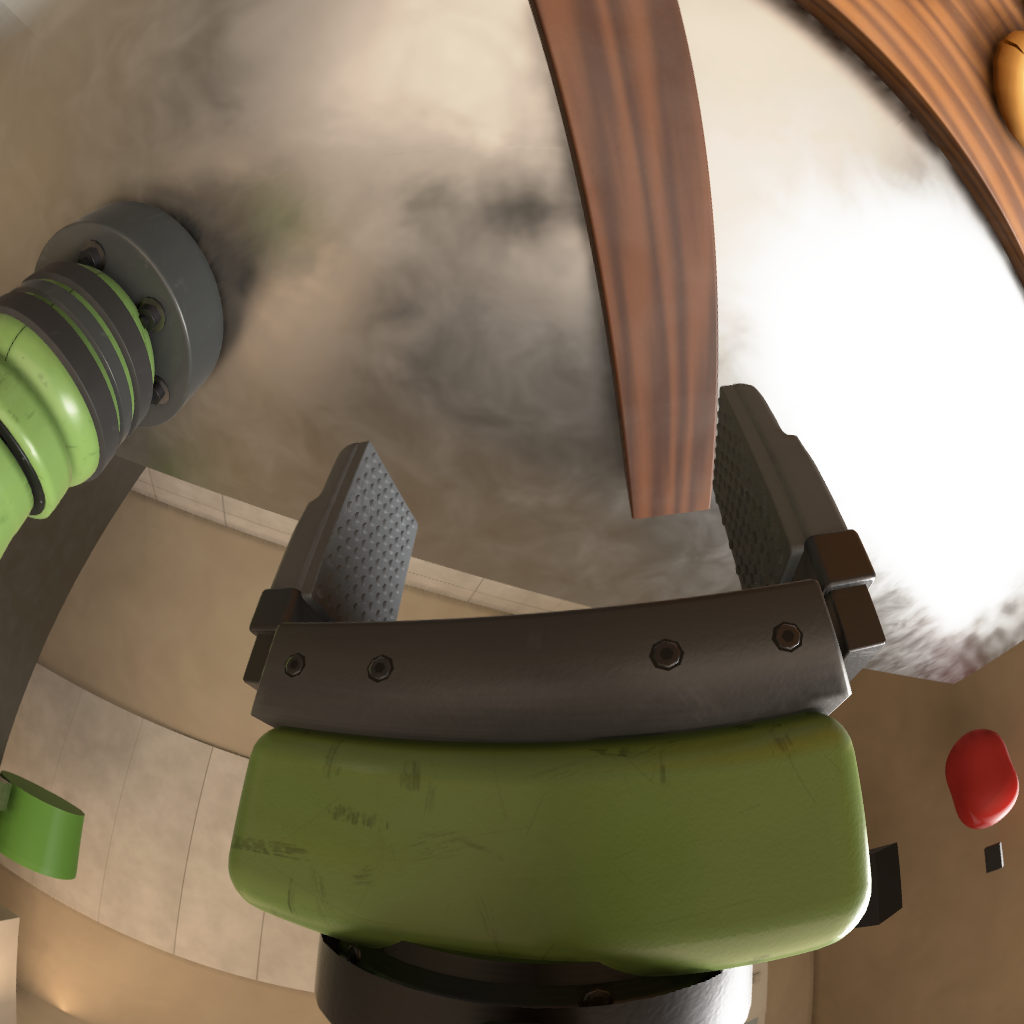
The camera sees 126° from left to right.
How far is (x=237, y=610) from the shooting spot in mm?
1670

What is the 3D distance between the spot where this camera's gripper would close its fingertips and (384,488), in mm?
48

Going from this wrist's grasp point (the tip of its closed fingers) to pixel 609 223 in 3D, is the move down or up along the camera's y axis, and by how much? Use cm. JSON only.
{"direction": "up", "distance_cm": 11.9}

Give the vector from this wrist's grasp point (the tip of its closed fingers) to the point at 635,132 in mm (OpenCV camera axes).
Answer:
(43, -149, 19)

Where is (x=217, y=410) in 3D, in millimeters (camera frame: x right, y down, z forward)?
(-250, -86, 335)

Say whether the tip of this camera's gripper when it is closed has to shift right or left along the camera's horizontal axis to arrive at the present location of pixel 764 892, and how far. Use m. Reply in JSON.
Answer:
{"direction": "right", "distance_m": 0.018}

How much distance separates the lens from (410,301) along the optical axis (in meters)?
0.268

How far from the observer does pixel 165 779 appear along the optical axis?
3.727 ft

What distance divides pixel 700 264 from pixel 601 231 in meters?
0.052

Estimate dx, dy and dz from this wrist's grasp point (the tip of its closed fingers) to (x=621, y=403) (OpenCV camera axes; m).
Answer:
(0.053, -0.049, 0.130)

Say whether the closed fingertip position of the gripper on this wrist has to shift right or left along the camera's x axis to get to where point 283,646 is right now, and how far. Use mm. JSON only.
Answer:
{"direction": "left", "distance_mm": 52}

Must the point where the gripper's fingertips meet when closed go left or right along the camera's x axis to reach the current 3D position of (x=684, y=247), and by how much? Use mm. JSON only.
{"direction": "right", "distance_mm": 72}

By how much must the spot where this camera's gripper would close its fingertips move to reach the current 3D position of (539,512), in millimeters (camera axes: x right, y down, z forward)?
(14, 14, 279)

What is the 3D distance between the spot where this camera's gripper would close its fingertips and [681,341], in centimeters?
14.7

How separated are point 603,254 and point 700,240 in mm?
48

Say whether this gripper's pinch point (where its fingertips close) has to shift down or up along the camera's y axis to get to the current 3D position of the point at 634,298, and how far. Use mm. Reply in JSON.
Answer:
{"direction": "up", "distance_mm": 93}

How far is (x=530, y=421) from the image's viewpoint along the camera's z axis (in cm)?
33.6

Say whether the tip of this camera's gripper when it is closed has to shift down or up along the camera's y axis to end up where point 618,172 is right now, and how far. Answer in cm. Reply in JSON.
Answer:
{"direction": "up", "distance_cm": 13.6}

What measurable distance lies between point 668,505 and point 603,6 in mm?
304

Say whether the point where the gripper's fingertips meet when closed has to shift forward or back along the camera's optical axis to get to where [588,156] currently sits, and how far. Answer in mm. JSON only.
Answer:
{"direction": "forward", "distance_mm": 30}
